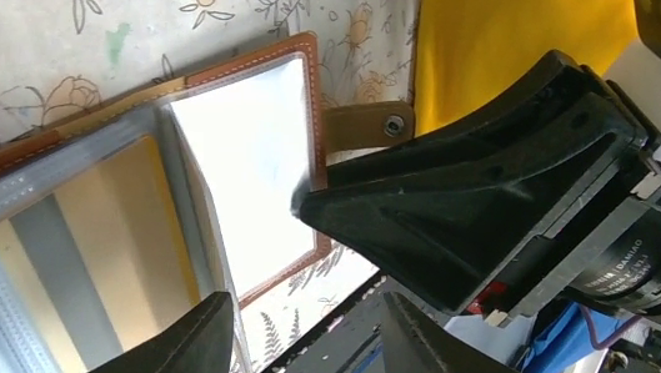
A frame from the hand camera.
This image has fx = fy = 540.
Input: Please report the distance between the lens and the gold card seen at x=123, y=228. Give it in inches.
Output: 6.6 inches
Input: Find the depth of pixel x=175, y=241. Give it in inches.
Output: 7.3 inches
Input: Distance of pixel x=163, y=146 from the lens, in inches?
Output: 6.8 inches
